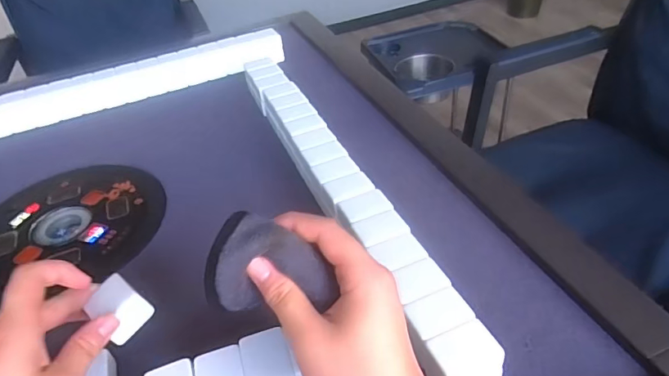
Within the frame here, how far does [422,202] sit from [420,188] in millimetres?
25

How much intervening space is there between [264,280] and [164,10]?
1425 mm

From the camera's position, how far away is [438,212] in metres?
0.516

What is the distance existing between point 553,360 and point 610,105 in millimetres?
881

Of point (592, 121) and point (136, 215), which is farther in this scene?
point (592, 121)

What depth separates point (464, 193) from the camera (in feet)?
1.750

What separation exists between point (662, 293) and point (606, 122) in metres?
0.514

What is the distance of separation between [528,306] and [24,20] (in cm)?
156.2

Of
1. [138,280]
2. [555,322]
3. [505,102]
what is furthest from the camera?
[505,102]

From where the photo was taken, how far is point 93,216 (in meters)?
0.569

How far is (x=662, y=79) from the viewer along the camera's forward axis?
0.947 metres

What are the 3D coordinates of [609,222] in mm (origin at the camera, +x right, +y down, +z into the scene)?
(463, 58, 804)

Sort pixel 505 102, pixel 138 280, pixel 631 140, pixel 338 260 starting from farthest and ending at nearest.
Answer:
pixel 505 102, pixel 631 140, pixel 138 280, pixel 338 260

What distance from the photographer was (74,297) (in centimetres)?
35.5

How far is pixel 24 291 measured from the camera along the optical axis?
0.304 m

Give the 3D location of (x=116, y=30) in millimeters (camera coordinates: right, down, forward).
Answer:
(-672, -485, 1474)

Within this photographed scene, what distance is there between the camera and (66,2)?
1416 mm

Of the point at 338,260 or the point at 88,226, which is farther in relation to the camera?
the point at 88,226

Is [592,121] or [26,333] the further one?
[592,121]

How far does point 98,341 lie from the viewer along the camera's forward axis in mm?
326

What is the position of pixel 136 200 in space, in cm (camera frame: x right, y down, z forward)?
(-24.3, 1.6, 58.6)

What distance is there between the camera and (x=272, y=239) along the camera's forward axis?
0.274 metres

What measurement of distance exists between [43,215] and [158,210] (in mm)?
148
